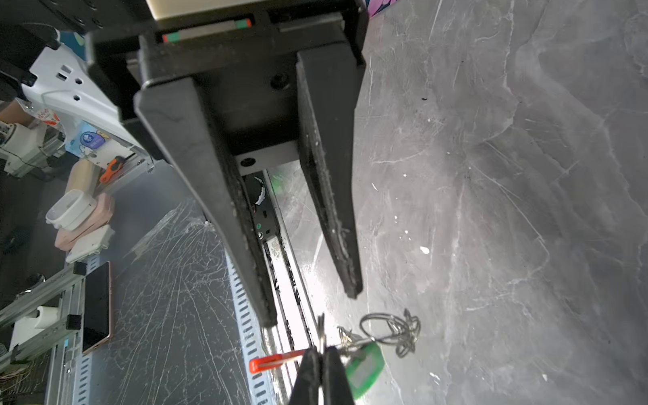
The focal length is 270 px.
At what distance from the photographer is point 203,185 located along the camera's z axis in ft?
0.27

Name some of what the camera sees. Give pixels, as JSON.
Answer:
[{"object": "small silver rings", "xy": [396, 332]}, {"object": "green key", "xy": [364, 367]}]

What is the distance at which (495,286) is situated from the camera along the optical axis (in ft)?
1.13

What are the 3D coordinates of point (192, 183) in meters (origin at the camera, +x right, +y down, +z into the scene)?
(-0.040, -0.005, 0.082)

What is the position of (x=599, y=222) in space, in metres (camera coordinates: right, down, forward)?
(0.332, 0.024, 0.333)

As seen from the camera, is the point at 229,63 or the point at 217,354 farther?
the point at 217,354

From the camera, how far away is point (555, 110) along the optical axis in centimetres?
40.1

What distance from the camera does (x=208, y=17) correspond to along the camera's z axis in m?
0.09

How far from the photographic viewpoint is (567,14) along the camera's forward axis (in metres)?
0.45

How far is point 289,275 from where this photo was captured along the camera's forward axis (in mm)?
451

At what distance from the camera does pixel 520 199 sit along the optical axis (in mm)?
372

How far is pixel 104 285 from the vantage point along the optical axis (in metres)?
0.58

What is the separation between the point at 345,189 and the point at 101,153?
0.89m

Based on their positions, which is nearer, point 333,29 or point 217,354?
point 333,29

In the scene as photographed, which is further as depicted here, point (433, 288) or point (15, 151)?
point (15, 151)

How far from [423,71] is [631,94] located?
0.29m

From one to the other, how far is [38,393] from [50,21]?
2.476 feet

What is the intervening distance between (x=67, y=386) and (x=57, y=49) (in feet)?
1.93
